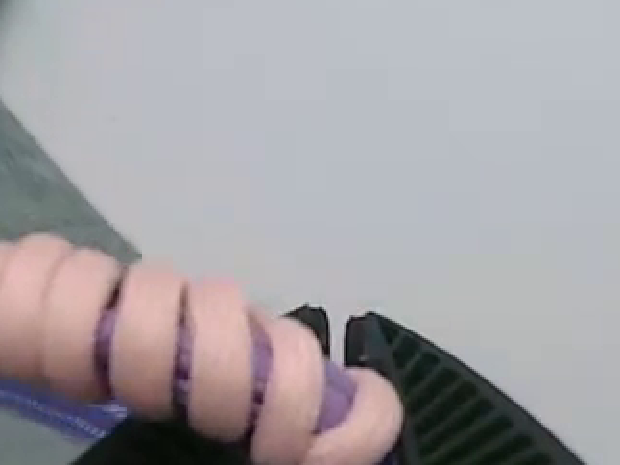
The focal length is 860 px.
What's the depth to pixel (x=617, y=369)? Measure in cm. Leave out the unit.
40.7
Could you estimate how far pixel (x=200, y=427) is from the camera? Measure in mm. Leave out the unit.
96
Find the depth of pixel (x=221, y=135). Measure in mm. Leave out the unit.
502
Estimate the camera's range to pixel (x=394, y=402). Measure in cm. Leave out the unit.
10.8
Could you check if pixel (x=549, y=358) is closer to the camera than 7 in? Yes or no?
no
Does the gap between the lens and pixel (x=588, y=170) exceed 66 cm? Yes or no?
no
